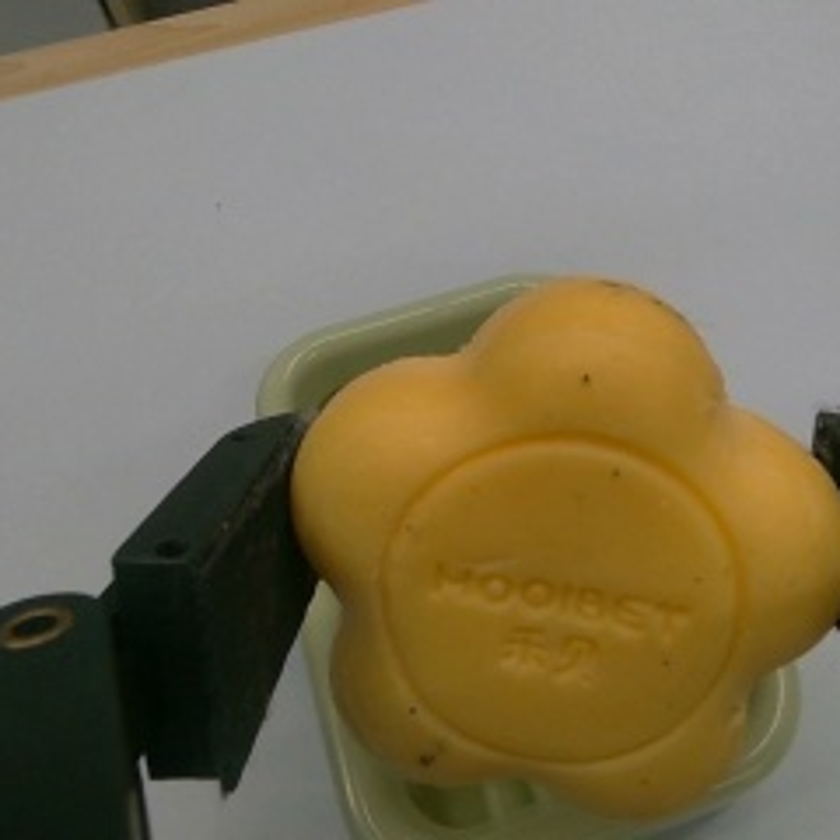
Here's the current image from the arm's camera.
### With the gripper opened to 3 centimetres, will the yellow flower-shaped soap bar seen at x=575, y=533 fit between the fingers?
No

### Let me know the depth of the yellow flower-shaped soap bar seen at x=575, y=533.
It's about 7.3 centimetres away.

